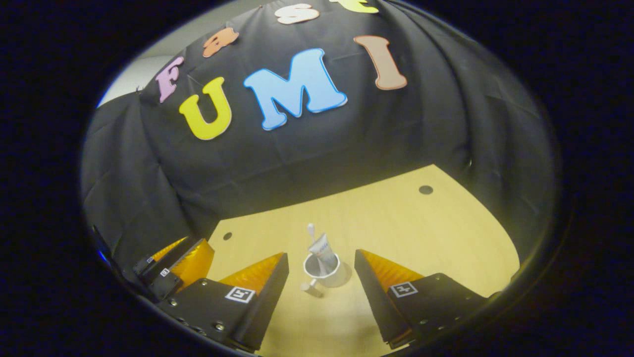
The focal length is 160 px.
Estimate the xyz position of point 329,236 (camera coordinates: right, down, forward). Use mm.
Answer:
(47, 138, 456)

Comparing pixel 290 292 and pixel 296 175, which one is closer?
pixel 290 292

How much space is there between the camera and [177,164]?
594mm

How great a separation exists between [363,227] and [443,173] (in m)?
0.392

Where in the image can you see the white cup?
(327, 271)

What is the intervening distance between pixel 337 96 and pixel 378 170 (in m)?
0.310

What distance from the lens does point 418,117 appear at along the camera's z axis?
406 millimetres

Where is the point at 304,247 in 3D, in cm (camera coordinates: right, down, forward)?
(-2.3, 17.6, 45.5)

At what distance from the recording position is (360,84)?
1.210 ft

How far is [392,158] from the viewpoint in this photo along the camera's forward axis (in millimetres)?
504

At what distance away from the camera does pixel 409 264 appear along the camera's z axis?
0.283m

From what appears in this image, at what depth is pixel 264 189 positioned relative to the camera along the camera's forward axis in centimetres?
61.6

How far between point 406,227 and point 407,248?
70mm

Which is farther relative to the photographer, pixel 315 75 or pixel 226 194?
pixel 226 194

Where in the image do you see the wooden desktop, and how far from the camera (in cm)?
(411,223), 37.3 cm

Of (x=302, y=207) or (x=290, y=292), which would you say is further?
(x=302, y=207)

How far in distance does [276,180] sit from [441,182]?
59.4 cm

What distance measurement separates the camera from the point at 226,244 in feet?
1.981

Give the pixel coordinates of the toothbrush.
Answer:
(310,230)

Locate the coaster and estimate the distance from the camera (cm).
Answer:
(347,274), 32.9 cm

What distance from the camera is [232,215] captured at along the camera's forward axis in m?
0.754

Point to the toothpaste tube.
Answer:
(322, 246)
